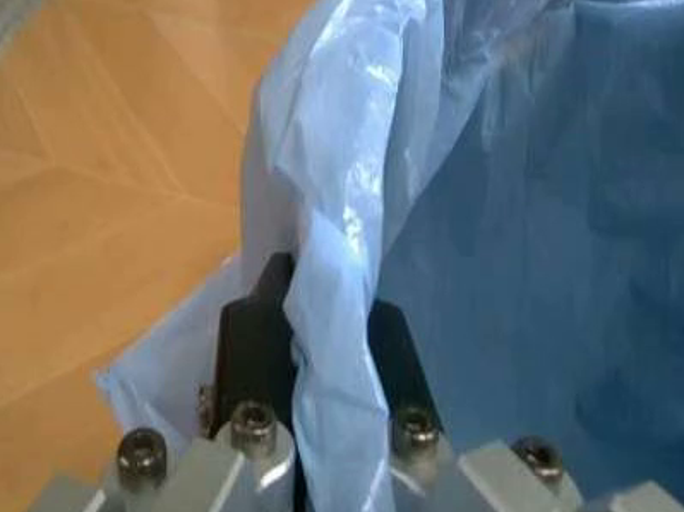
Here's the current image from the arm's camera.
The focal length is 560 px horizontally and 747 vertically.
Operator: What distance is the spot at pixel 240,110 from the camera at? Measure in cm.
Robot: It's about 89.4 cm away.
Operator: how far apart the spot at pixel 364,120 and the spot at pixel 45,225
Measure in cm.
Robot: About 69.5 cm.
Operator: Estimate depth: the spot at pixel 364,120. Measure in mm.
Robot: Somewhere near 104 mm.
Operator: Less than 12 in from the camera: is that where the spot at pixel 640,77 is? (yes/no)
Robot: Yes.
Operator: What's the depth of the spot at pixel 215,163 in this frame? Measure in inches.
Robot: Its depth is about 32.2 in.
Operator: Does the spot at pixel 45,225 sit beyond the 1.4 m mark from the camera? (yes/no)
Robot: No.
